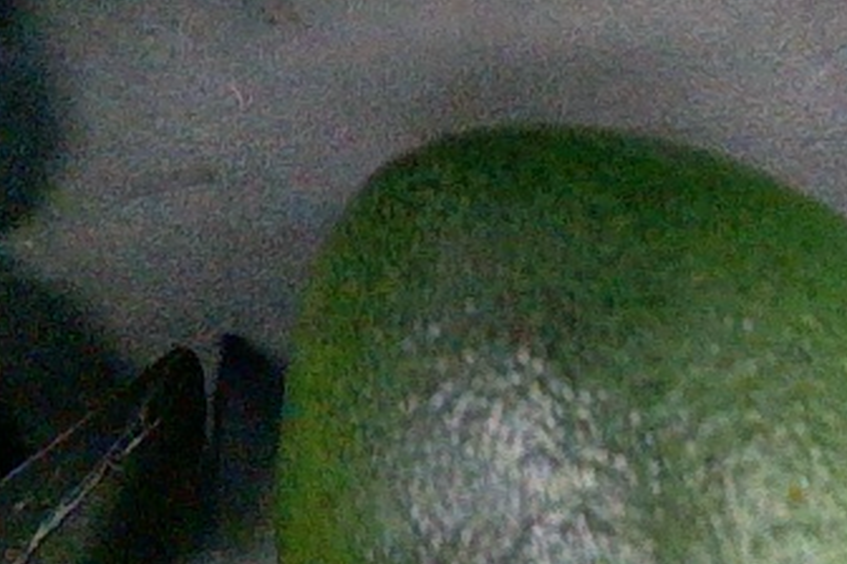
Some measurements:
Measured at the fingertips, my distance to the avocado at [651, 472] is 4.1 cm.
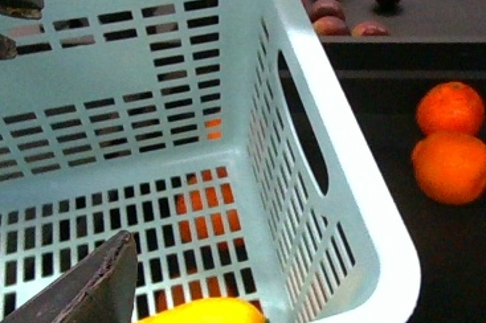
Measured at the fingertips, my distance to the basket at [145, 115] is 35.7 cm.
